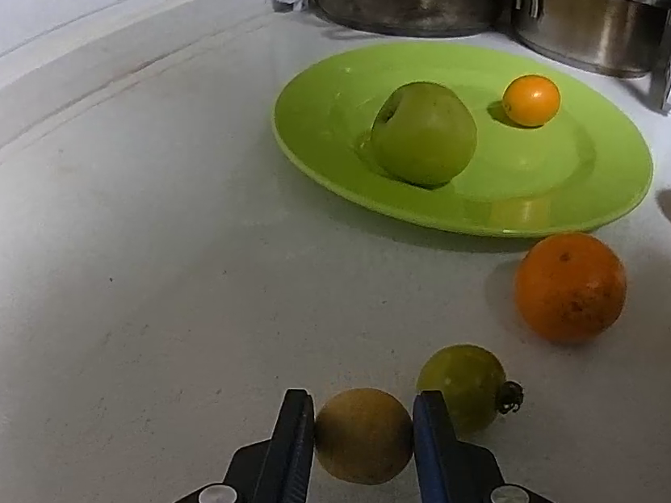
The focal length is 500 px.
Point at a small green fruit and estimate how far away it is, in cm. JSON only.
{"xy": [460, 383], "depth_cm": 14.2}
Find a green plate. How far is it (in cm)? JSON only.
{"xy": [602, 207], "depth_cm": 21.4}
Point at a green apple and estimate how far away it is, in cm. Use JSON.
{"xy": [425, 136], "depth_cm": 21.2}
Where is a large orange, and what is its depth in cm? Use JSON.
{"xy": [567, 284], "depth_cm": 15.9}
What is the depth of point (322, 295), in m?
0.196
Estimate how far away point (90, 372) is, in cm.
16.6
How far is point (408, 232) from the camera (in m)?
0.223
